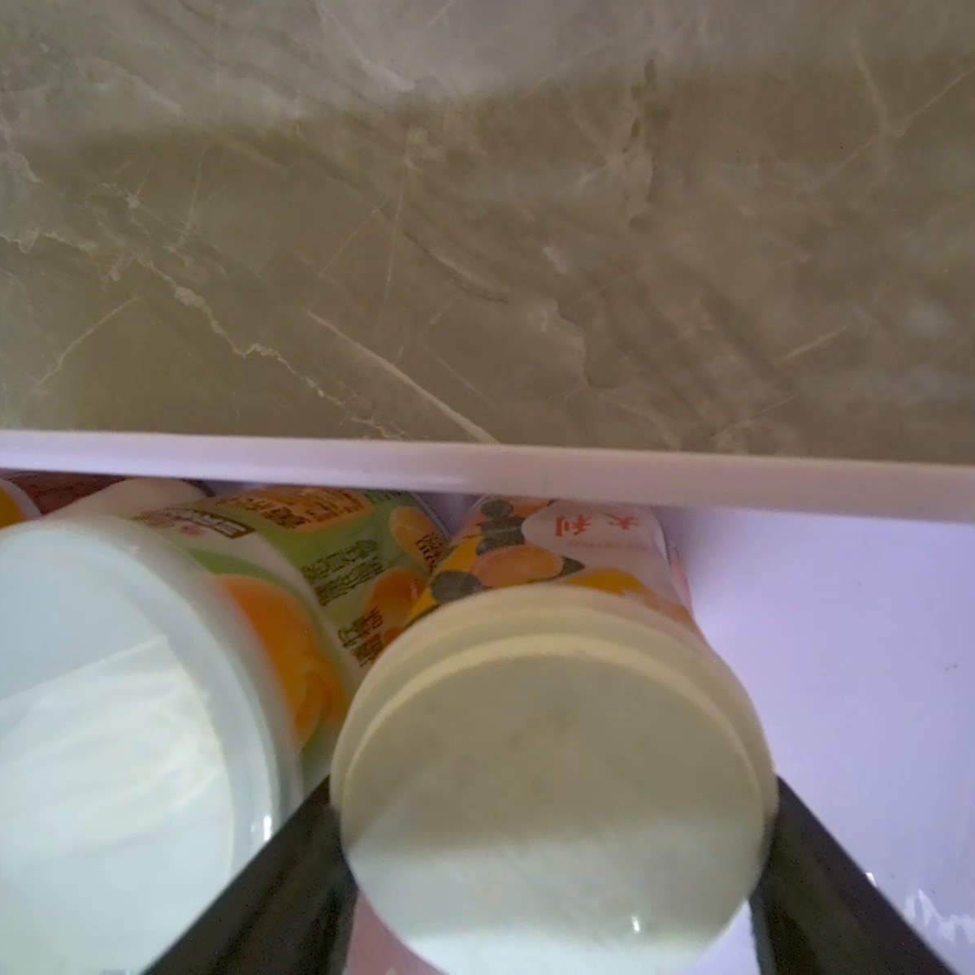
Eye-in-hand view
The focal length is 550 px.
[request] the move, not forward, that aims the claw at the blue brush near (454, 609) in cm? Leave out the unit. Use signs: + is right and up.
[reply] Not visible.
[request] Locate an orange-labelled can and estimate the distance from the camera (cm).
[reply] (548, 743), 7.0 centimetres
